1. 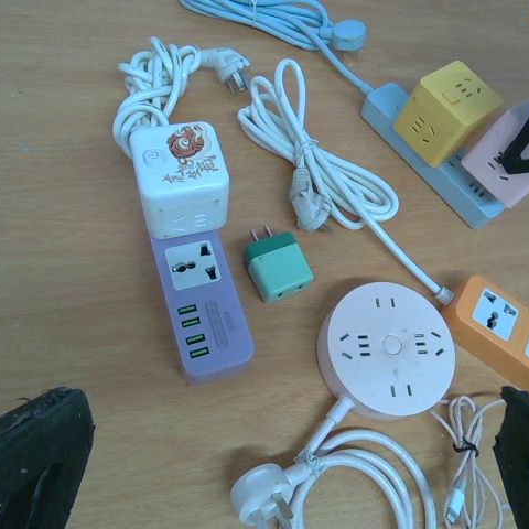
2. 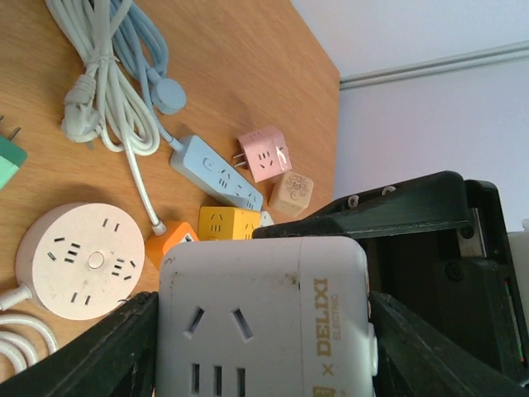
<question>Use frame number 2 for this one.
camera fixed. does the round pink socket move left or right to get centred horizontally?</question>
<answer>Right.</answer>
